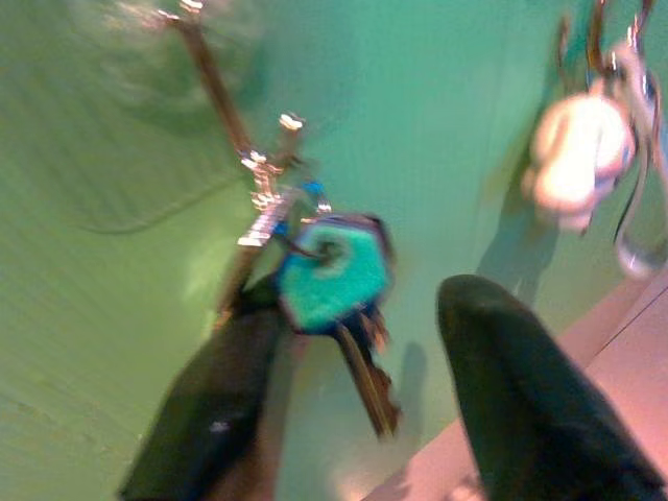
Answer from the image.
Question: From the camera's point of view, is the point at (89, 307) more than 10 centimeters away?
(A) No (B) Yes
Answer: A

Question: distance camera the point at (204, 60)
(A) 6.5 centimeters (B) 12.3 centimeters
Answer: A

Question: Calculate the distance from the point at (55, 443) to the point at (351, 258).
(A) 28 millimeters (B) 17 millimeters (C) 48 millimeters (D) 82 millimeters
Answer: D

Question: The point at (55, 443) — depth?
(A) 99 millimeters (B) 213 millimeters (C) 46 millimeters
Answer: A

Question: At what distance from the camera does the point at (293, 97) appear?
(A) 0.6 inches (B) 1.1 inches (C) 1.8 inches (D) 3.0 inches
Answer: D

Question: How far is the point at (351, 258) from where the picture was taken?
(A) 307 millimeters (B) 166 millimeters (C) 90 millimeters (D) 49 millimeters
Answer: C

